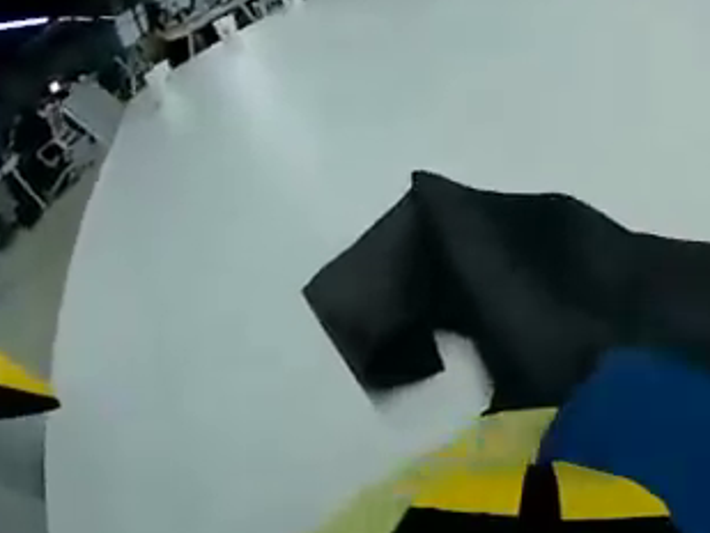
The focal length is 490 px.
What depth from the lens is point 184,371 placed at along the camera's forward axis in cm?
26.8

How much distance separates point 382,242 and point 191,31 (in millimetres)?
5091

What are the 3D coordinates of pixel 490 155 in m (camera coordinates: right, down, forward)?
(0.086, -0.072, 0.299)

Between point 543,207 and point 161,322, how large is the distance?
255mm

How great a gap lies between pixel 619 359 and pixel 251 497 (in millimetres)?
159

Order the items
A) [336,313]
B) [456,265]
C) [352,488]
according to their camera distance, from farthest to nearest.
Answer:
[336,313]
[456,265]
[352,488]

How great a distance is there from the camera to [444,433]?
17.4cm

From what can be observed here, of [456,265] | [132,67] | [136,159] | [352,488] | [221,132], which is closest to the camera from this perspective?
[352,488]

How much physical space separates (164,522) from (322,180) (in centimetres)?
25.6

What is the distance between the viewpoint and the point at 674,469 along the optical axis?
0.364 ft

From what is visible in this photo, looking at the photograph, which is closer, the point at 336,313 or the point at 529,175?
the point at 336,313

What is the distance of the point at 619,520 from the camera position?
0.07m

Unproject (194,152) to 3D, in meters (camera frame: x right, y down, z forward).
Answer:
(-0.205, -0.130, 0.564)

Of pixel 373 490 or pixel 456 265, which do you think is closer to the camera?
pixel 373 490

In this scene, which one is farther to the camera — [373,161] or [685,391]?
[373,161]

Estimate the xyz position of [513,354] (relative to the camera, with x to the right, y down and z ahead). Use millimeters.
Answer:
(57, 33, 169)

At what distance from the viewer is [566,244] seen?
0.640ft

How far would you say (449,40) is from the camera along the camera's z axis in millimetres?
522

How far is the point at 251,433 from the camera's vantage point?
21.5cm

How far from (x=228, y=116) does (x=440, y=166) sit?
413mm

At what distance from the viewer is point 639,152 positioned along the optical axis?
0.24 m

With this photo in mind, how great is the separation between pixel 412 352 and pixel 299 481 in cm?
7.3

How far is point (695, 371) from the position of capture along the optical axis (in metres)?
0.13
